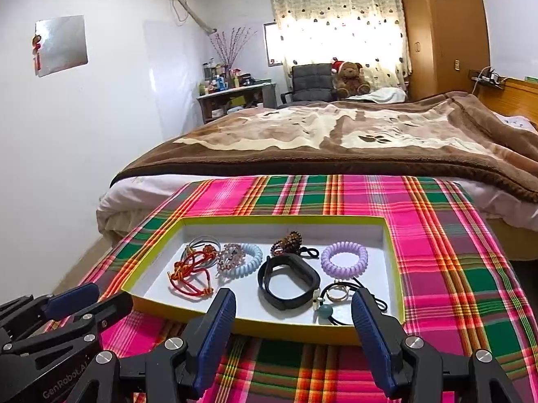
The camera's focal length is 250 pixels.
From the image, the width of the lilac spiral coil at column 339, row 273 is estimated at 2.0 inches.
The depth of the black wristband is 10.1 inches.
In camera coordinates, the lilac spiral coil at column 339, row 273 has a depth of 9.9 inches.
